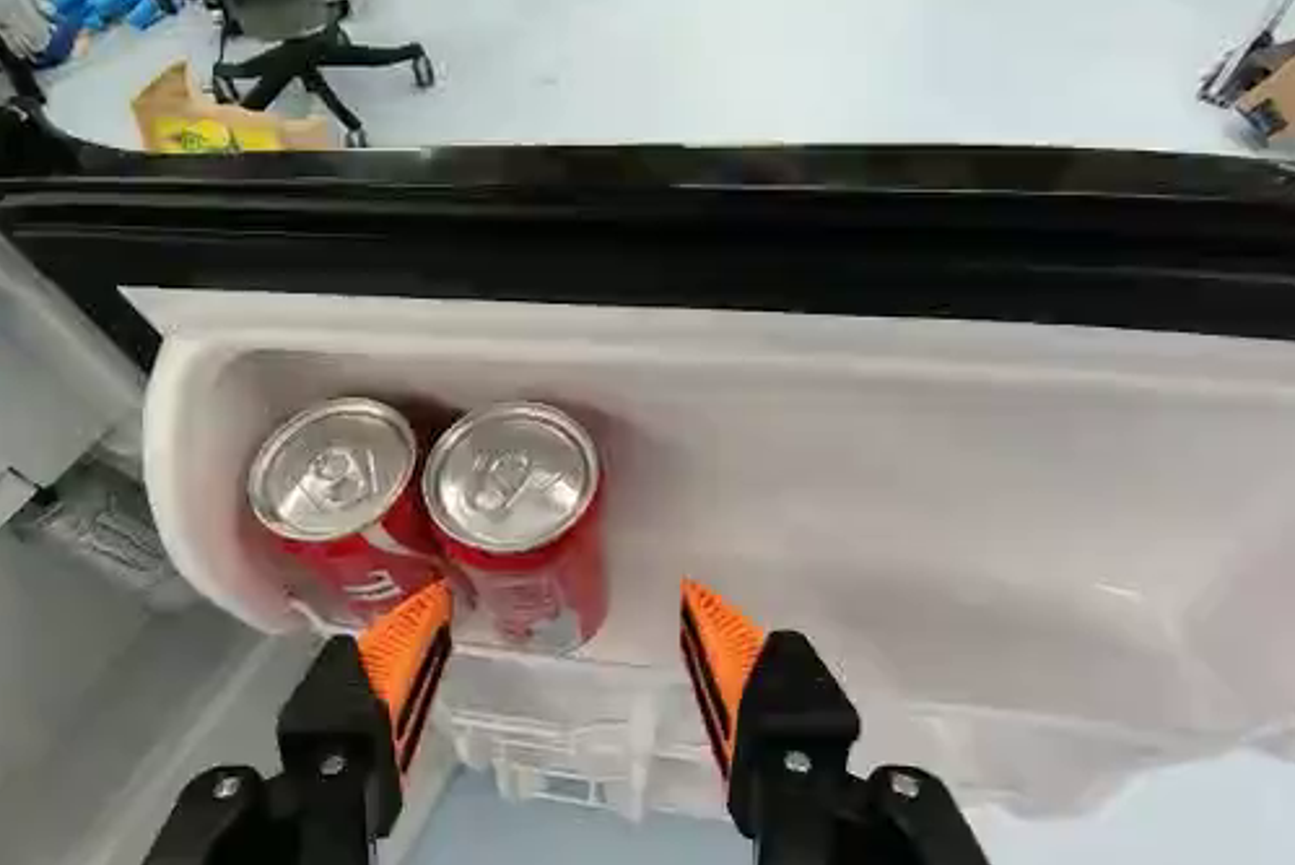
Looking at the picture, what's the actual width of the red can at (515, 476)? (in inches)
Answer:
1.9
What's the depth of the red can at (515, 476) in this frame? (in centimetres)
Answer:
19.1
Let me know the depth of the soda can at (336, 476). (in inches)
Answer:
7.7
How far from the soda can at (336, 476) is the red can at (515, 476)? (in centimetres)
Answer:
5.7
